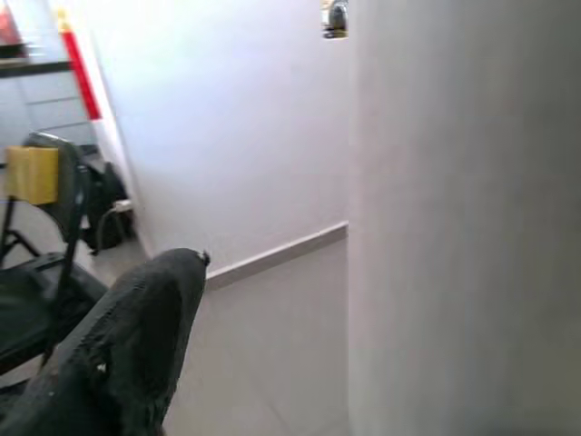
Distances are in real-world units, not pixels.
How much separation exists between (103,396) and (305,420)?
918mm

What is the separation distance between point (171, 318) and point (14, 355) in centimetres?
97.7

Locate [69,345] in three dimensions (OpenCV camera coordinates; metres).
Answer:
(-0.040, 0.023, 0.065)

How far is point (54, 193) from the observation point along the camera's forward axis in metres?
0.927

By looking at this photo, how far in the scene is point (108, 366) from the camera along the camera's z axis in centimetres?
6.1

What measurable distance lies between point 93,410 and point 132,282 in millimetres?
24

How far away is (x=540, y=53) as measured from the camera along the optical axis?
112 mm

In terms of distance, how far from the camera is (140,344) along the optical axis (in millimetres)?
66

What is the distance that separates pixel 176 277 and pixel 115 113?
1062 millimetres

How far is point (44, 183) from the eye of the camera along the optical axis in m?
0.912

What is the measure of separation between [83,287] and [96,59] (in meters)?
0.569

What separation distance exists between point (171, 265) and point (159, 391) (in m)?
0.025

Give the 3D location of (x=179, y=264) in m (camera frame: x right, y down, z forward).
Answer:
(-0.026, 0.011, 0.084)

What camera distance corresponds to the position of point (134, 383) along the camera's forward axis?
64 millimetres

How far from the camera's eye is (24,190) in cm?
93.0

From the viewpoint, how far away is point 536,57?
0.113 m

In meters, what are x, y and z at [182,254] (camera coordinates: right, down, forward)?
(-0.027, 0.009, 0.091)

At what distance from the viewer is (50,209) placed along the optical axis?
3.072 ft
